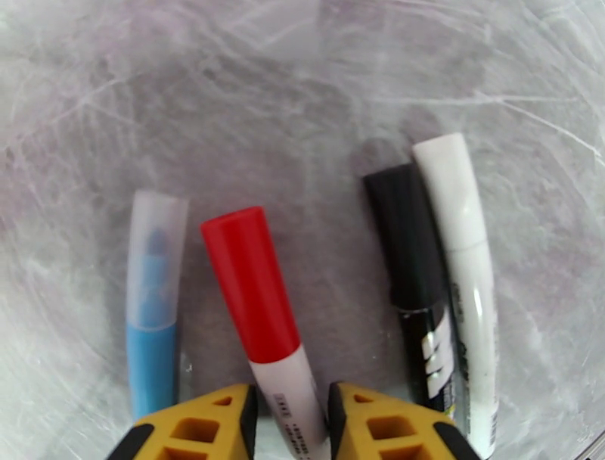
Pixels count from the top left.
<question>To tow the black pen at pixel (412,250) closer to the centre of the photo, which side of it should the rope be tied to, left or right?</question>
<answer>Left.</answer>
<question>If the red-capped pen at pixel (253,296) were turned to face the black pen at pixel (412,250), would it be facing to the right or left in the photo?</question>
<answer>Right.</answer>
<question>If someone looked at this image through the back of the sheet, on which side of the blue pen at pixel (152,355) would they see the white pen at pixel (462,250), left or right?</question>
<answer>Left.</answer>
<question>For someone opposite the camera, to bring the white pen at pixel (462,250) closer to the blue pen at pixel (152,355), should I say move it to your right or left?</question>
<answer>Right.</answer>
